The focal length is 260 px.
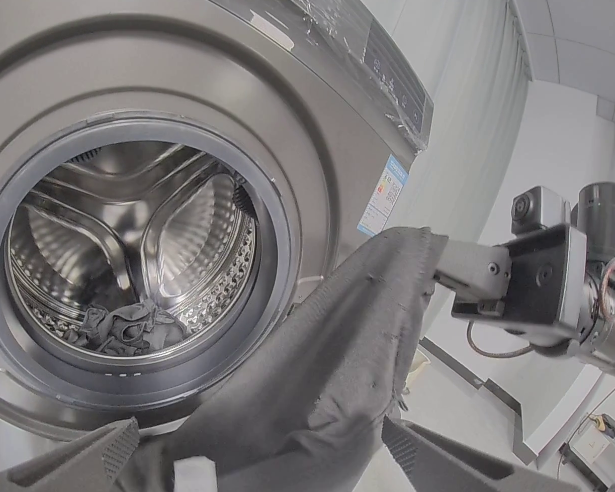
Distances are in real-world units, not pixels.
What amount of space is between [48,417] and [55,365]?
0.07 meters

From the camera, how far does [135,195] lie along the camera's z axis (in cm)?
40.8

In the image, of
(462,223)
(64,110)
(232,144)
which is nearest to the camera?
(64,110)

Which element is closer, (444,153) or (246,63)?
(246,63)

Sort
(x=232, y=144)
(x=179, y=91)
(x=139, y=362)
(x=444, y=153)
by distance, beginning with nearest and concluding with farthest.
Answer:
(x=179, y=91)
(x=232, y=144)
(x=139, y=362)
(x=444, y=153)

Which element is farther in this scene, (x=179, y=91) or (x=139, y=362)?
(x=139, y=362)

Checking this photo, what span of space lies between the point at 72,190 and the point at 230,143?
0.35m

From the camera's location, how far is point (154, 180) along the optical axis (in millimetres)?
426

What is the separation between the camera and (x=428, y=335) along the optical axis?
7.676 feet

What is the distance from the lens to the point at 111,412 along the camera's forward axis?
21.3cm

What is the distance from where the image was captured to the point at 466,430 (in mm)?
1185

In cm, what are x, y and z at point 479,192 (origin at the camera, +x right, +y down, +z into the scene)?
(130.7, -43.5, 185.6)

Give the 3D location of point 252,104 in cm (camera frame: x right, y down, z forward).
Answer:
(-4.4, -12.6, 21.8)

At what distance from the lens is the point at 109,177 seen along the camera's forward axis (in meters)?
0.37

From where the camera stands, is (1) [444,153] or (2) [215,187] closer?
(2) [215,187]

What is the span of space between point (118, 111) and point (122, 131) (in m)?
0.01

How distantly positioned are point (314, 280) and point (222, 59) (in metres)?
0.28

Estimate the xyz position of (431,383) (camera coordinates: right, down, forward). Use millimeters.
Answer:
(893, 905, 1601)

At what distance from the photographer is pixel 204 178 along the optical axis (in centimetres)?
51.0

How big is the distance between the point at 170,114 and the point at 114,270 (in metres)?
0.40

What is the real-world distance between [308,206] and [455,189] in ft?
5.09

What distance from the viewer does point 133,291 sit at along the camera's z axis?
464 millimetres

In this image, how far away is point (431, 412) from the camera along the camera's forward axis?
120.6cm
